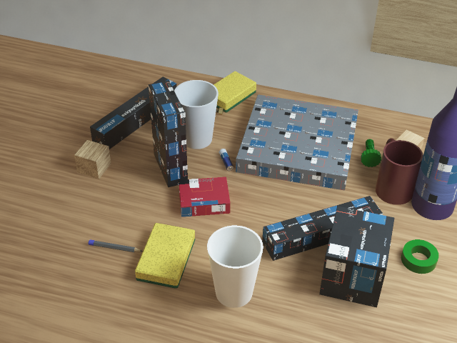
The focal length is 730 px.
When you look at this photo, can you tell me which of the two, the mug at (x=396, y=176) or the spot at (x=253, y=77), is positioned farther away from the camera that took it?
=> It's the spot at (x=253, y=77).
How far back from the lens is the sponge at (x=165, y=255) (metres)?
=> Looks like 1.20 m.
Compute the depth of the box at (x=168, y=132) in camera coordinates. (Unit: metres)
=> Close to 1.26 m.
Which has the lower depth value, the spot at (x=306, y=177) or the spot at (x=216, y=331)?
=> the spot at (x=216, y=331)
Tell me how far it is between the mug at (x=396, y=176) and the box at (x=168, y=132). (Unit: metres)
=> Estimated: 0.41 m.
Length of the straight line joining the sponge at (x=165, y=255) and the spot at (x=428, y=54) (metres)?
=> About 2.17 m apart.
